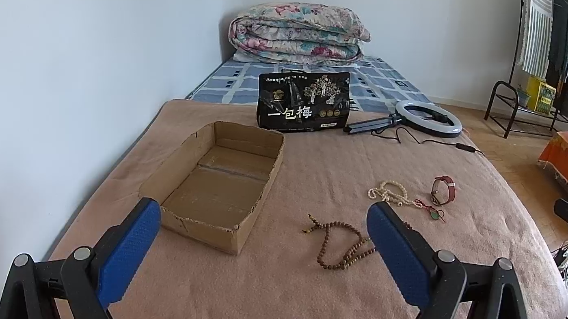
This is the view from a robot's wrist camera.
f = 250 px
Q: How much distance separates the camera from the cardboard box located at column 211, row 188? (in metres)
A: I'd say 0.432 m.
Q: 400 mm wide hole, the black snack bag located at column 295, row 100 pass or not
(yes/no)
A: yes
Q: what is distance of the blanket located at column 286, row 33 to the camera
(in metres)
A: That's 1.217 m.
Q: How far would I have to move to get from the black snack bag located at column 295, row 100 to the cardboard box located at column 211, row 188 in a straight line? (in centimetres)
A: They're about 29.6 cm apart.
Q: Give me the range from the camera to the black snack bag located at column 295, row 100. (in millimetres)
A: 599 mm from the camera.
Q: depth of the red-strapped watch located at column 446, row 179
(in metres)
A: Somewhere near 0.370 m.
